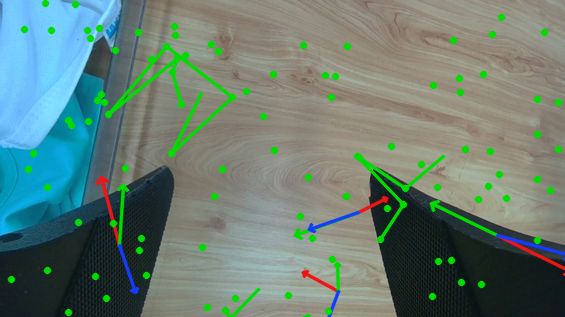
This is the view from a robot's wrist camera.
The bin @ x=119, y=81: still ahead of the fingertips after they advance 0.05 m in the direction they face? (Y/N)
Y
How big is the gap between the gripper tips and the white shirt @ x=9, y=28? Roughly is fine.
The Euclidean distance from the gripper fingertips to the white shirt @ x=9, y=28 is 0.17 m.
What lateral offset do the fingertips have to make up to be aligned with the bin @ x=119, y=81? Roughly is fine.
Taken left-right from the claw, the bin @ x=119, y=81 is located 0.10 m left.
